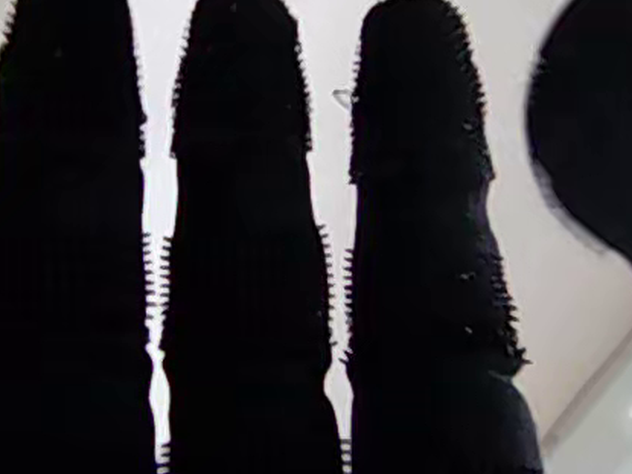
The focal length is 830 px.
Estimate depth: pixel (188, 9). (in centimeters) Just the number.
Answer:
54.4
Estimate the distance between the camera and pixel (544, 246). (in centimeters) Just the number.
Answer:
59.6
In this image, is pixel (582, 275) over 31 centimetres away from the camera? Write 1 for yes and 0 for no.
Answer:
1
Pixel (603, 285) is less than 40 centimetres from camera, true? Write 1 for yes and 0 for no.
Answer:
0
In this picture, how far from the camera is pixel (617, 464) in centimeters? Just the number.
Answer:
62.6
How far is pixel (320, 19) from where the picture was taken in centimeters? Just the number.
Answer:
55.7
Pixel (603, 285) to pixel (544, 246), how far in centimeters? Just the number.
Answer:
5.2
